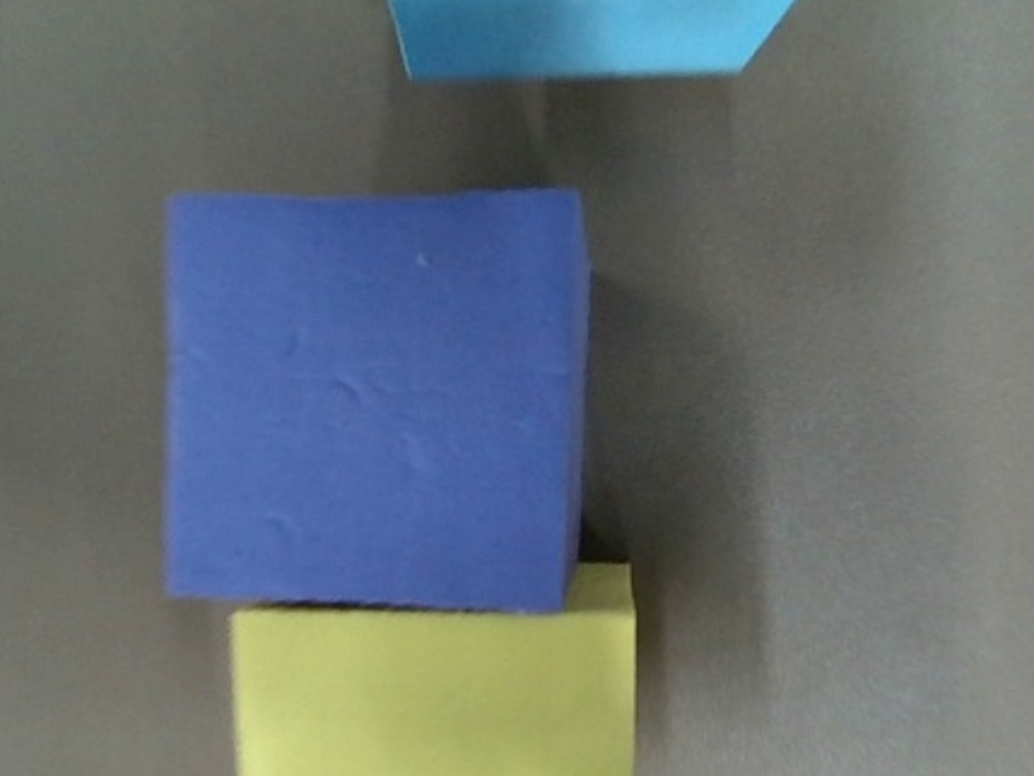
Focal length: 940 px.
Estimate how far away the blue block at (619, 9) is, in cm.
15.4
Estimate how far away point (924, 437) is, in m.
0.18
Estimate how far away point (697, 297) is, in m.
0.19
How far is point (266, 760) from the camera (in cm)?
13.8
